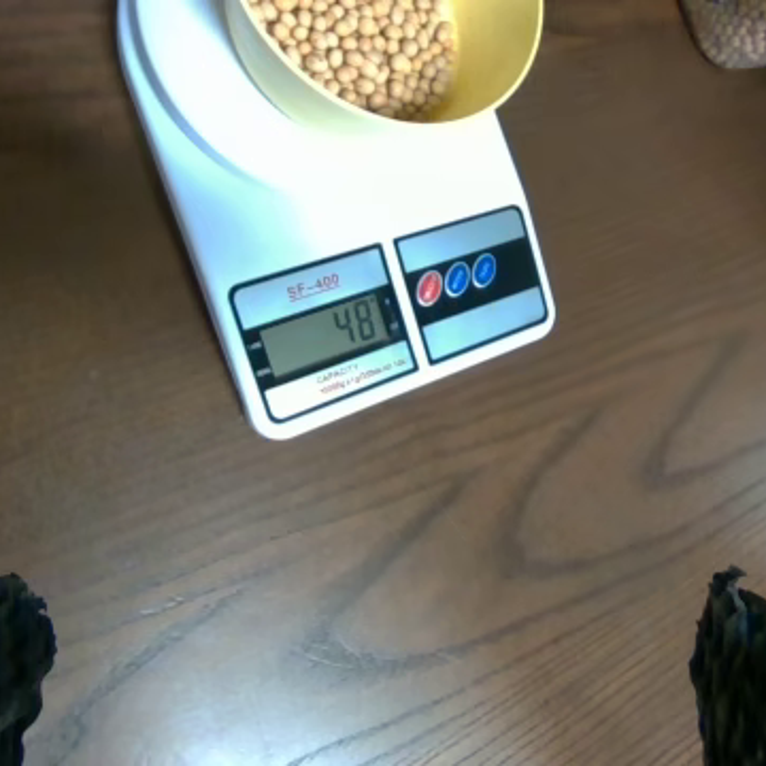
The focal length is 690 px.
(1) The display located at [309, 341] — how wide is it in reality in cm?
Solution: 2.1 cm.
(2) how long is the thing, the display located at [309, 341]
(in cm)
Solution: 4.9 cm.
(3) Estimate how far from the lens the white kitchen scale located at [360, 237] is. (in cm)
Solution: 28.2 cm.
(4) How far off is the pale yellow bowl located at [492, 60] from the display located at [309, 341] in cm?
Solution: 12.9 cm.
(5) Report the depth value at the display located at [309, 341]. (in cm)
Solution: 27.3 cm.
